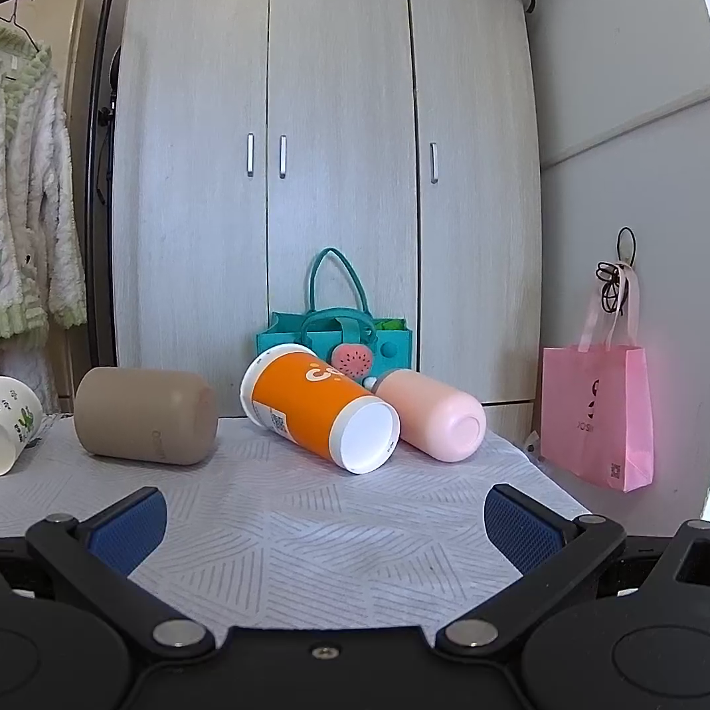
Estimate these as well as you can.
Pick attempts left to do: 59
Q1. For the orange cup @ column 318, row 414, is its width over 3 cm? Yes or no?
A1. yes

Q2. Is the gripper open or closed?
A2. It is open.

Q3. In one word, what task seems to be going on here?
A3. Grasping

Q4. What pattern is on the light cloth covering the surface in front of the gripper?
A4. It has patches of thin parallel lines running in different directions.

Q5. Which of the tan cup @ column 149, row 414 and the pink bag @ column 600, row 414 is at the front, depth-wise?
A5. Looks like the tan cup.

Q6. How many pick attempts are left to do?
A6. 59 pick attempts

